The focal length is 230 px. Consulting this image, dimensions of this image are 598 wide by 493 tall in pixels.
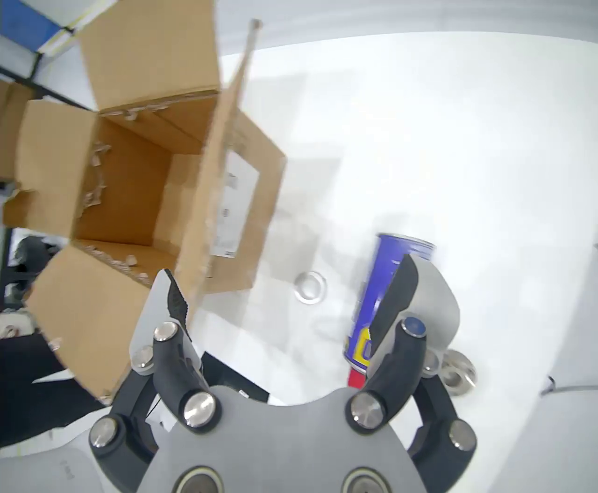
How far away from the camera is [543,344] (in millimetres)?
232

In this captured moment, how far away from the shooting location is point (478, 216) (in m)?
0.27

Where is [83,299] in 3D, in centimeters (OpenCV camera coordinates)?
(-27.5, 7.2, 28.2)

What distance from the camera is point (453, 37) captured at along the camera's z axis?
0.29 meters

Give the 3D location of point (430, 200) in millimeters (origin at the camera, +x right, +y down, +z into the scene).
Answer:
(174, -55, 291)

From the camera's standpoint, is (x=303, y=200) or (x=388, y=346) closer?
(x=388, y=346)

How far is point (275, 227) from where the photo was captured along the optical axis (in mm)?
389

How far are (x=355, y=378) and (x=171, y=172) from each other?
53.2 cm

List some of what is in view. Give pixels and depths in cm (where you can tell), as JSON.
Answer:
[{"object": "box", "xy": [117, 187], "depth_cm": 41.2}, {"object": "ring", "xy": [310, 286]}, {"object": "can", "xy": [387, 271]}]

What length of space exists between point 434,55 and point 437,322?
39.7cm

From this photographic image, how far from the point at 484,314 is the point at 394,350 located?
27.6 centimetres

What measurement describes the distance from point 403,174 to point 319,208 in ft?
0.42

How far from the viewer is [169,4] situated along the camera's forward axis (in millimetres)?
226

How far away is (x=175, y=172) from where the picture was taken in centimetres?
50.0

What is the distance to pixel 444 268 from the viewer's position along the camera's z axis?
281mm

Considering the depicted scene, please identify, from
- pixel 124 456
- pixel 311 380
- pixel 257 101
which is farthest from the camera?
pixel 257 101

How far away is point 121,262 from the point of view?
326 mm

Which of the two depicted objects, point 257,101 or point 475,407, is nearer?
point 475,407
